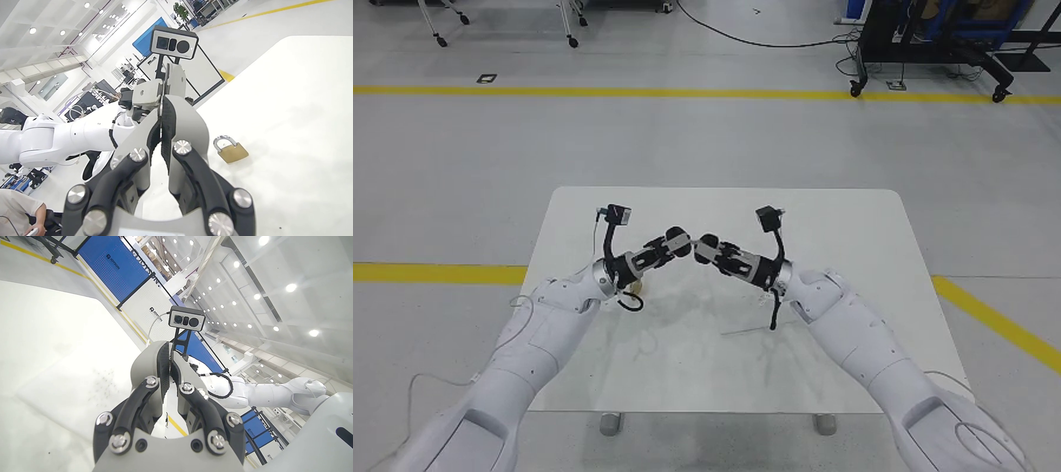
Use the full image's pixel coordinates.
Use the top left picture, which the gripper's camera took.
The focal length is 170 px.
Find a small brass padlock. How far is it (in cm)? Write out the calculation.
Location: (230, 150)
Opposite edges: (220, 157), (237, 141)
Size in the image = √((237 − 220)² + (157 − 141)²) = 23 px
Physical size ≈ 4.3 cm
Depth = focal length × physical size ÷ size in the image = 170 × 4.3 ÷ 23 = 31.8 cm
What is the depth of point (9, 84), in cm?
431.3
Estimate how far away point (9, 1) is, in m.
2.995
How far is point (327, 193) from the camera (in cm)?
18.1
